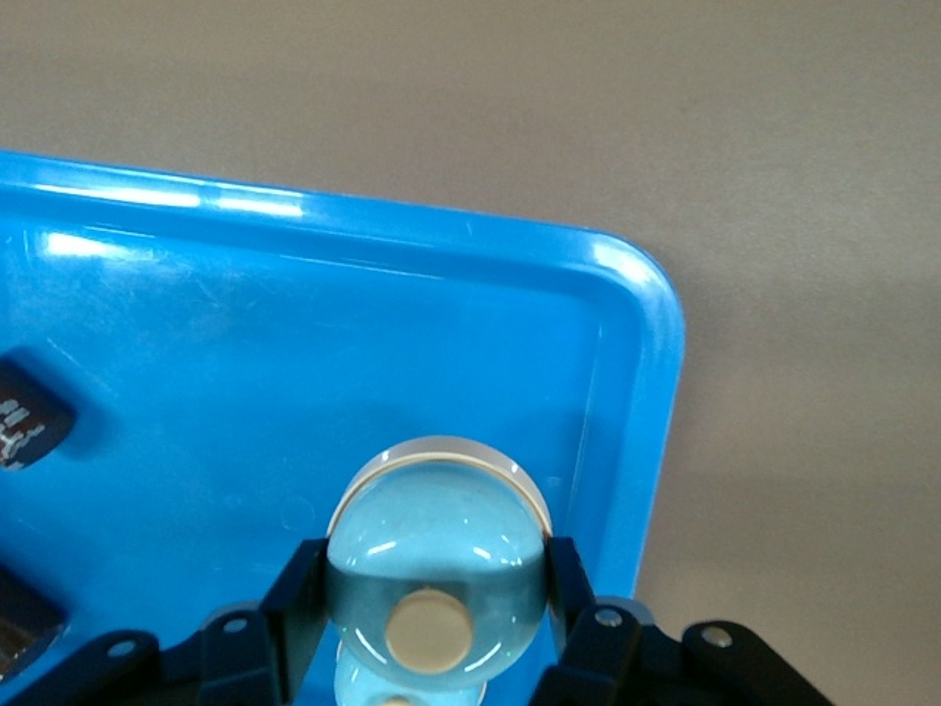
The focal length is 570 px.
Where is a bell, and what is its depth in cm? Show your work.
Position in the image: (438, 567)
Edges: (327, 571), (547, 571)
Size in pixels = 547 - 327 = 220 px
Actual size ≈ 5.3 cm
Depth = focal length * actual size / size in pixels = 570 * 5.3 / 220 = 13.7 cm
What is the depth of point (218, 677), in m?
0.093
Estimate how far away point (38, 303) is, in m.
0.243
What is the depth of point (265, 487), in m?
0.245
